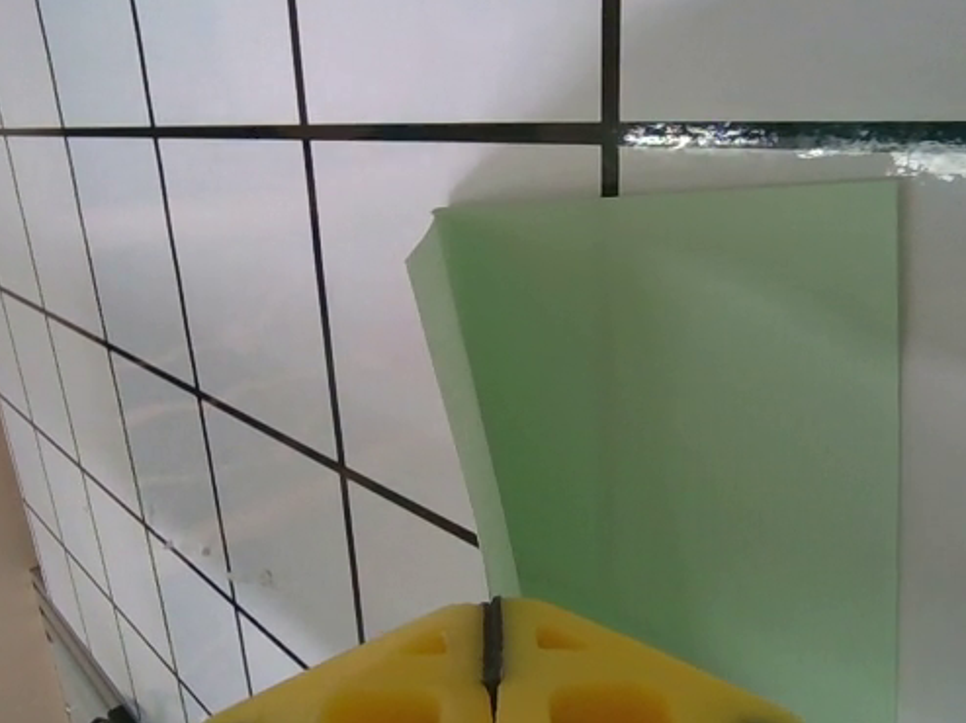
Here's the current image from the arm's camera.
I want to know the distance between the gripper fingertips and the green sheet at pixel x=665, y=370. Reply in plain English. Answer: Roughly 66mm.
